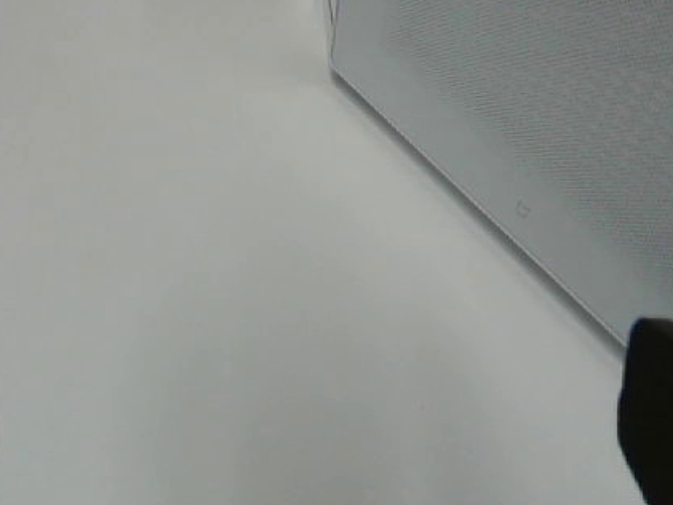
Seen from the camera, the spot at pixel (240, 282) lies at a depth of 413 millimeters.
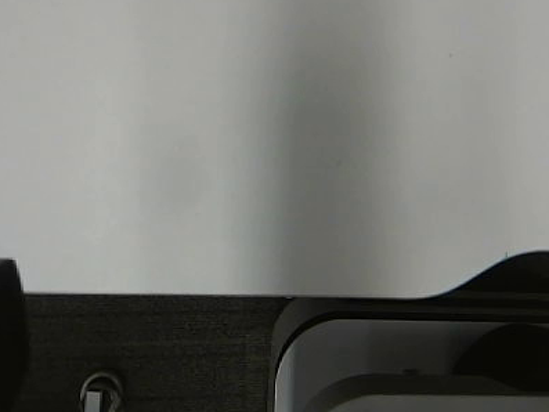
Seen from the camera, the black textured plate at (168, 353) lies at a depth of 1229 millimeters.
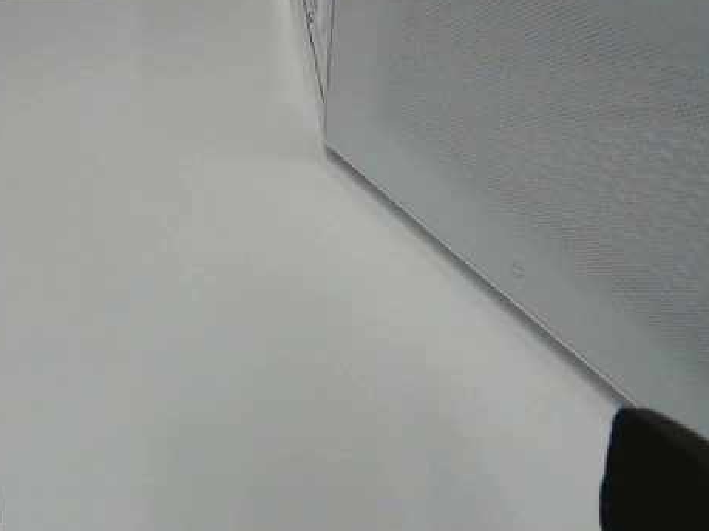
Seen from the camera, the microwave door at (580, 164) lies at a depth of 354 millimeters.
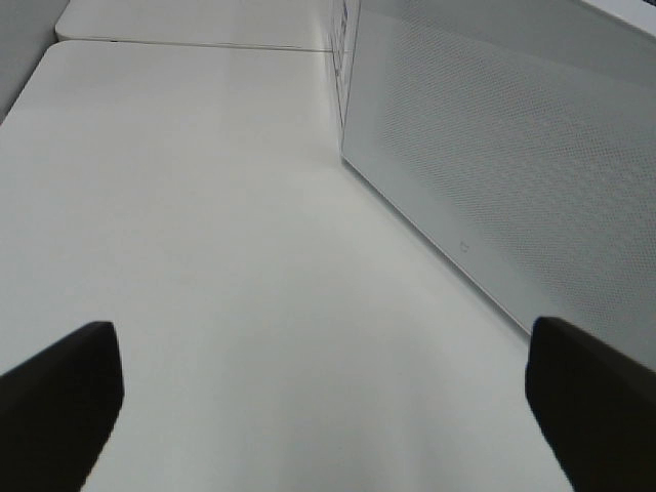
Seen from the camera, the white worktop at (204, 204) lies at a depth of 472 millimeters.
